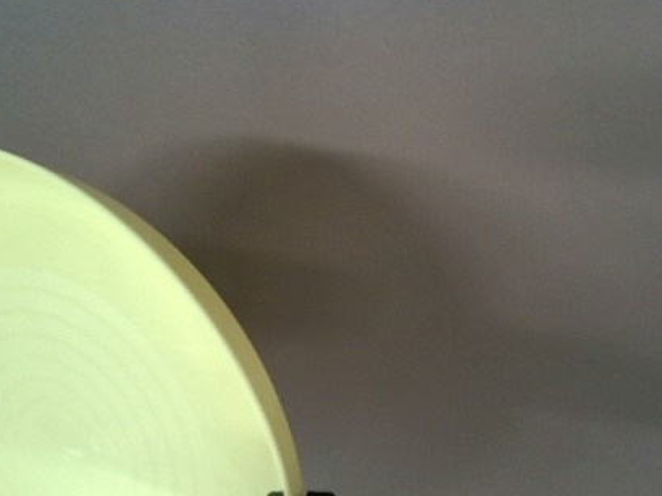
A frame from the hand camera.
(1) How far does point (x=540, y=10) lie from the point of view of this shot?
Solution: 20.6 cm
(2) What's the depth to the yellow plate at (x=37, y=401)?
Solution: 18.9 cm
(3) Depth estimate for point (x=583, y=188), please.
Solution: 22.3 cm
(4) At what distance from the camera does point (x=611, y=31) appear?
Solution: 20.3 cm
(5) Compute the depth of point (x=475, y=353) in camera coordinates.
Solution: 25.9 cm
